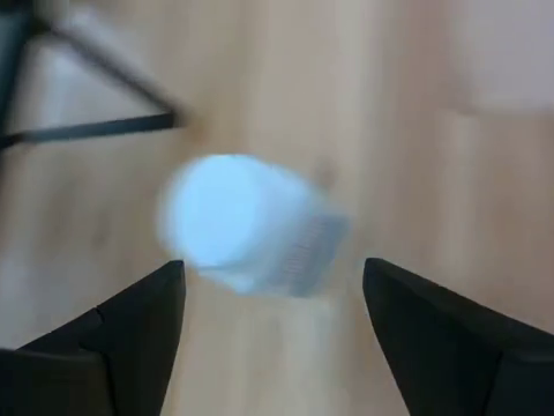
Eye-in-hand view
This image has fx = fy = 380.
the white bottle @ <252, 227> side-to-side offset relative to the gripper ... Left: 6 millimetres
end effector to the white bottle @ <252, 227> axial ... 5 millimetres
Image vertical correction to aim the fingers at the white bottle @ <252, 227> ... Up
